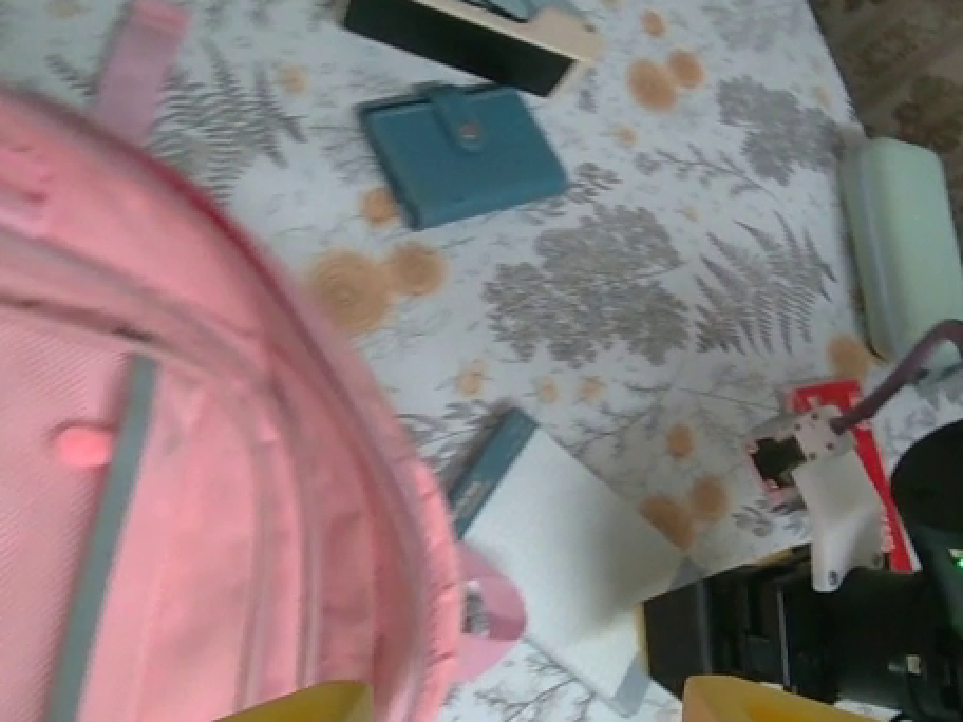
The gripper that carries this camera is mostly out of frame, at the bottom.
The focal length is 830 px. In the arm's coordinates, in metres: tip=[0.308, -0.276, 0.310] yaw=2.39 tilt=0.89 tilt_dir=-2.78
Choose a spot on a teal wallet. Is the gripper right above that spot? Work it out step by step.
Teal wallet: pixel (461, 155)
Where the gripper would land: (189, 699)
Gap right in the image ≈ 0.107 m
Gap up in the image ≈ 0.285 m
Image right, in the arm's axes = (cos(yaw), sin(yaw)) = (cos(2.39), sin(2.39)) = (-0.731, 0.683)
Image up, in the arm's axes = (-sin(yaw), cos(yaw)) = (-0.683, -0.731)
Move = gap right · image right + gap up · image up = 0.107 · (-0.731, 0.683) + 0.285 · (-0.683, -0.731) = (-0.273, -0.135) m
New position = tip + move = (0.308, -0.276) + (-0.273, -0.135) = (0.035, -0.411) m
Distance to move = √((-0.273)² + (-0.135)²) = 0.305 m
Lined up (within 0.02 m)? 0.305 ≥ 0.02, so no
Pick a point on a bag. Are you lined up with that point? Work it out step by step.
Bag: pixel (193, 478)
Where the gripper would land: (189, 699)
Gap right in the image ≈ -0.016 m
Gap up in the image ≈ 0.078 m
Image right, in the arm's axes = (cos(yaw), sin(yaw)) = (cos(2.39), sin(2.39)) = (-0.731, 0.683)
Image up, in the arm's axes = (-sin(yaw), cos(yaw)) = (-0.683, -0.731)
Move = gap right · image right + gap up · image up = -0.016 · (-0.731, 0.683) + 0.078 · (-0.683, -0.731) = (-0.042, -0.068) m
New position = tip + move = (0.308, -0.276) + (-0.042, -0.068) = (0.266, -0.344) m
Distance to move = √((-0.042)² + (-0.068)²) = 0.080 m
Lined up (within 0.02 m)? 0.080 ≥ 0.02, so no
